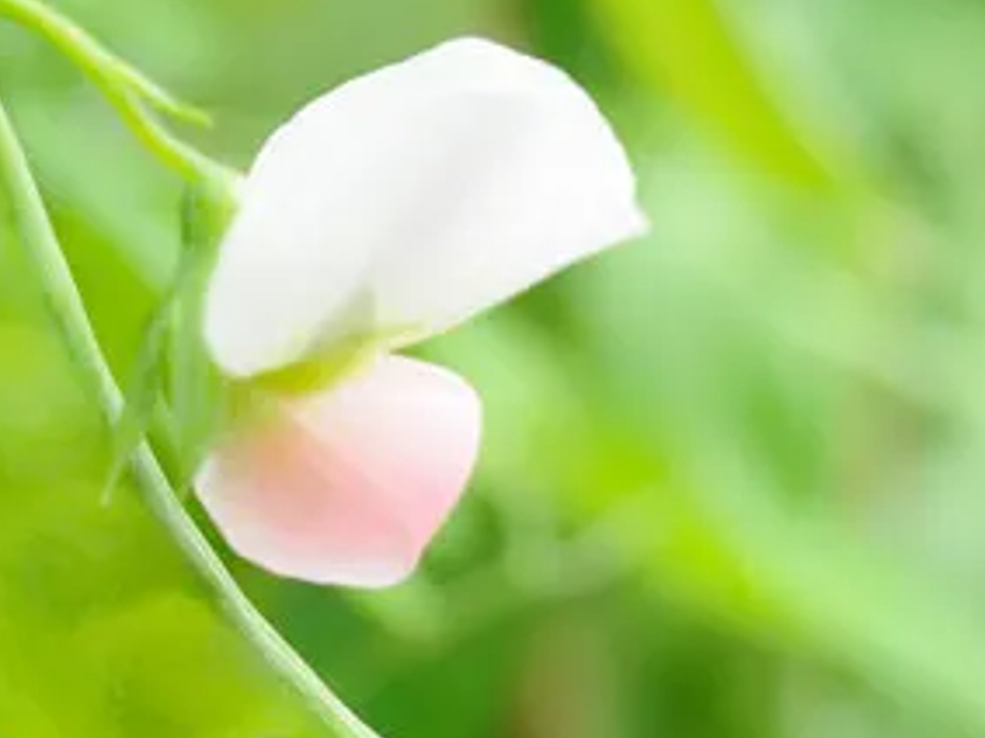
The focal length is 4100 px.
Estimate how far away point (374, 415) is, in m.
0.214
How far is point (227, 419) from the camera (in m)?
0.213
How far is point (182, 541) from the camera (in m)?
0.223
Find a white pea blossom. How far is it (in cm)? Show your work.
Position in the image: (384, 283)
Endpoints: (259, 562), (509, 53)
Span in pixels = sqrt((509 - 259)^2 + (562 - 53)^2) = 567 px
Physical span ≈ 2.9 cm
Depth = focal length * physical span / span in pixels = 4100 * 2.9 / 567 = 21.0 cm
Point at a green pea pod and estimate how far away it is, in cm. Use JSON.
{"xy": [127, 583], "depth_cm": 22.3}
